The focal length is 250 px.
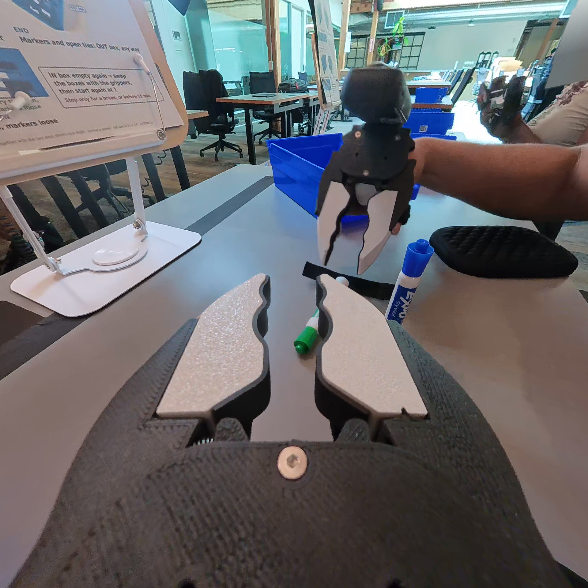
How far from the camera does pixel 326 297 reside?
4.19 inches

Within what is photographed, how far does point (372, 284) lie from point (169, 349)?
10.99 inches

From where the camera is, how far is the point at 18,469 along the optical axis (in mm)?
181

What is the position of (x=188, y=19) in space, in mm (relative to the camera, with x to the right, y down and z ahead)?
(-1997, -5204, 4671)

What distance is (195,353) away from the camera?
0.260 ft

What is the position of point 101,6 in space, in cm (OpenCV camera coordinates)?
(-21.6, -32.4, 27.8)

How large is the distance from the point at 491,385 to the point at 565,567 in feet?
0.385

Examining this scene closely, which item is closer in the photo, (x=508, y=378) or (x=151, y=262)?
(x=508, y=378)

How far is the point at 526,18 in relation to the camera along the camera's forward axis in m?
4.674

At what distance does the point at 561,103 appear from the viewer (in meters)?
0.778

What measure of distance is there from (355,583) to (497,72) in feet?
19.573

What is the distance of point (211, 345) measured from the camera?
83mm

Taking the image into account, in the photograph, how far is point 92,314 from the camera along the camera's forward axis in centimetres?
30.0

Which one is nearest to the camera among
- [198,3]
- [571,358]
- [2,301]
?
[571,358]

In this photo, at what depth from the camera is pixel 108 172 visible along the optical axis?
2020 millimetres

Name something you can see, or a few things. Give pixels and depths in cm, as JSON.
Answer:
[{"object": "blue bin", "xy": [295, 168], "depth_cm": 49.3}, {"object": "blue marker", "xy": [410, 280], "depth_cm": 20.1}, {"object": "strap", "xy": [366, 288], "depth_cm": 32.2}, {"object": "laid green marker", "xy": [306, 337], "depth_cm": 25.0}, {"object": "white document stand", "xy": [105, 261], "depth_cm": 36.5}]

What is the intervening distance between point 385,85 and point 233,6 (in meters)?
7.459

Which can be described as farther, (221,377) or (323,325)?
(323,325)
